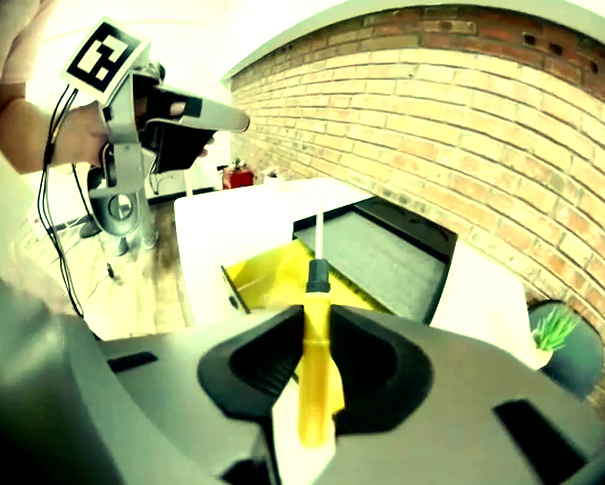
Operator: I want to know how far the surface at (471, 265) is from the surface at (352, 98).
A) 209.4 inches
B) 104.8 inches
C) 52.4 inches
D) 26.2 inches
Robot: D)
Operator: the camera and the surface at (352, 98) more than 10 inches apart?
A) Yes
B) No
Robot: A)
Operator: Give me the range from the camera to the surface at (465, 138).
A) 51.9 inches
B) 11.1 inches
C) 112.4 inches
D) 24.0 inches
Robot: B)
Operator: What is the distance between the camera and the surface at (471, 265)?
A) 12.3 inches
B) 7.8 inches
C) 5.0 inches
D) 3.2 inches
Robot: A)
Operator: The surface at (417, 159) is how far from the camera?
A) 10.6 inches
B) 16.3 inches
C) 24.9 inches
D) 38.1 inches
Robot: B)
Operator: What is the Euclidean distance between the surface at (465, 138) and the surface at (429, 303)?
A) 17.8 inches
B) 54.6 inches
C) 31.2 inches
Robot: A)
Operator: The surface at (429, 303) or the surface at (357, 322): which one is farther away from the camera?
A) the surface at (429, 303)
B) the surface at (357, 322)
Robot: A)
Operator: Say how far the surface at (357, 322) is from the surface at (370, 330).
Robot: 0.4 inches
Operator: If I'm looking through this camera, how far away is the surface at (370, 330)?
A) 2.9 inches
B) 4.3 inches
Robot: A)
